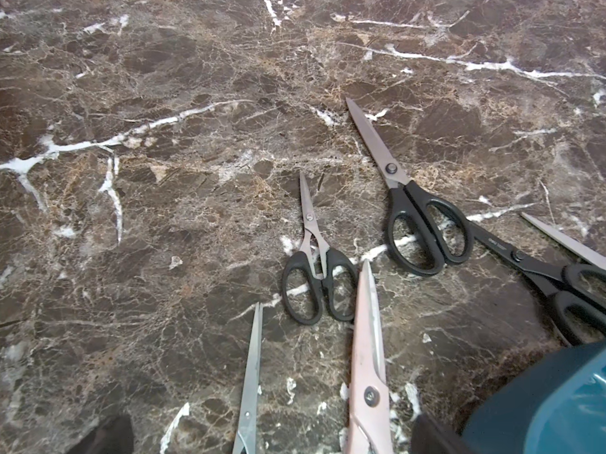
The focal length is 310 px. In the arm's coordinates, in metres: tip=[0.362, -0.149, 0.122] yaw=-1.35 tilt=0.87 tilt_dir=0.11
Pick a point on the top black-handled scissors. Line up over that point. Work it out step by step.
Top black-handled scissors: pixel (412, 201)
Where the gripper would land: (250, 413)
Gap right in the image ≈ 0.128 m
Gap up in the image ≈ 0.146 m
Image right, in the arm's axes = (cos(yaw), sin(yaw)) = (cos(-1.35), sin(-1.35)) = (0.219, -0.976)
Image up, in the arm's axes = (-sin(yaw), cos(yaw)) = (0.976, 0.219)
Move = gap right × image right + gap up × image up = 0.128 × (0.219, -0.976) + 0.146 × (0.976, 0.219) = (0.171, -0.093) m
New position = tip + move = (0.362, -0.149) + (0.171, -0.093) = (0.533, -0.242) m
Distance to move = √(0.171² + (-0.093)²) = 0.195 m
Lined up before the move (within 0.02 m)? 0.195 ≥ 0.02, so no
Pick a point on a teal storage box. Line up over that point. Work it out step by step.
Teal storage box: pixel (597, 430)
Where the gripper would land: (250, 413)
Gap right in the image ≈ 0.239 m
Gap up in the image ≈ -0.012 m
Image right, in the arm's axes = (cos(yaw), sin(yaw)) = (cos(-1.35), sin(-1.35)) = (0.219, -0.976)
Image up, in the arm's axes = (-sin(yaw), cos(yaw)) = (0.976, 0.219)
Move = gap right × image right + gap up × image up = 0.239 × (0.219, -0.976) + (-0.012) × (0.976, 0.219) = (0.041, -0.236) m
New position = tip + move = (0.362, -0.149) + (0.041, -0.236) = (0.403, -0.385) m
Distance to move = √(0.041² + (-0.236)²) = 0.240 m
Lined up before the move (within 0.02 m)? 0.240 ≥ 0.02, so no
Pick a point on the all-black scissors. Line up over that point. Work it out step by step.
All-black scissors: pixel (569, 301)
Where the gripper would land: (250, 413)
Gap right in the image ≈ 0.242 m
Gap up in the image ≈ 0.071 m
Image right, in the arm's axes = (cos(yaw), sin(yaw)) = (cos(-1.35), sin(-1.35)) = (0.219, -0.976)
Image up, in the arm's axes = (-sin(yaw), cos(yaw)) = (0.976, 0.219)
Move = gap right × image right + gap up × image up = 0.242 × (0.219, -0.976) + 0.071 × (0.976, 0.219) = (0.122, -0.221) m
New position = tip + move = (0.362, -0.149) + (0.122, -0.221) = (0.484, -0.370) m
Distance to move = √(0.122² + (-0.221)²) = 0.252 m
Lined up before the move (within 0.02 m)? 0.252 ≥ 0.02, so no
